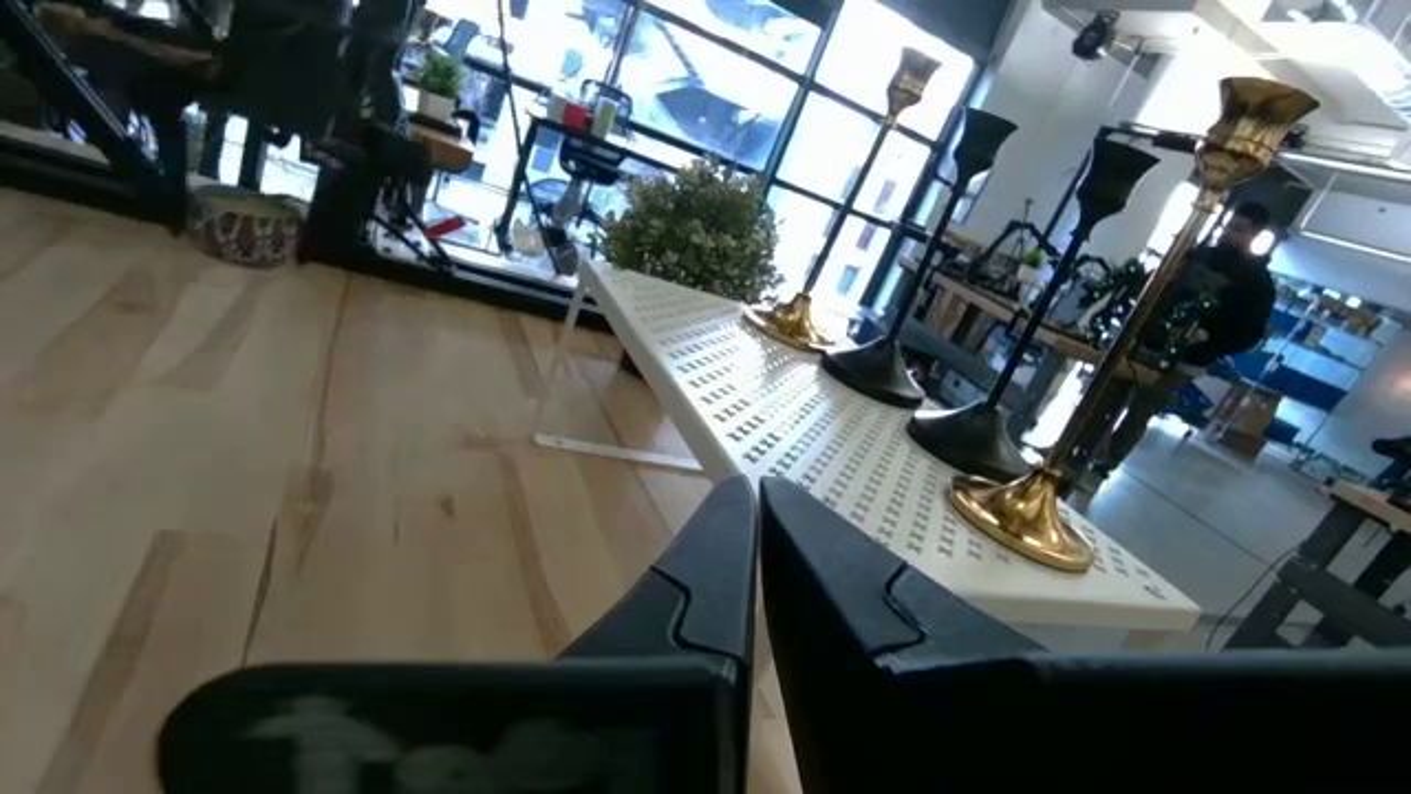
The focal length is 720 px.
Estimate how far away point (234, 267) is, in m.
0.569
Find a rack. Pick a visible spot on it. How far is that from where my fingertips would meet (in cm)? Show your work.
Where the fingertips would meet: at (770, 521), depth ≈ 10.9 cm
Rack: at (885, 442), depth ≈ 35.9 cm
Forward = object depth - fingertip depth = 35.9 - 10.9 = 25.0 cm
Right of the fingertips ≈ 8.1 cm
Down from the fingertips ≈ 0.3 cm
Straight-line distance = sqrt(forward^2 + right^2 + down^2) = sqrt(25.0^2 + 8.1^2 + 0.3^2) = 26.3 cm
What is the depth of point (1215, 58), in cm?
331.1
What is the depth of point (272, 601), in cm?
29.8
